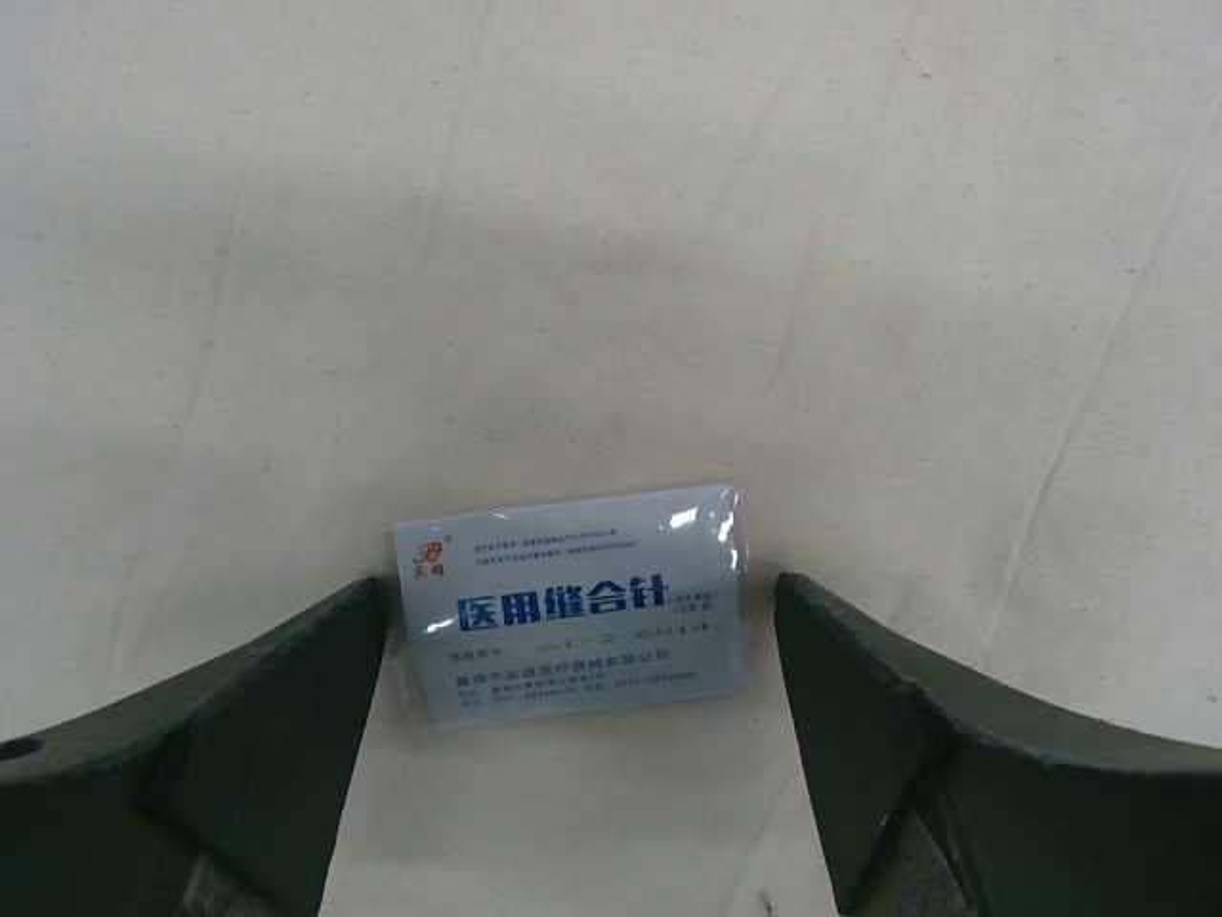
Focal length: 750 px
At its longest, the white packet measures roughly 6.8 cm.
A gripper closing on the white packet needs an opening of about 4.4 cm.
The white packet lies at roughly 15.2 cm from the camera.
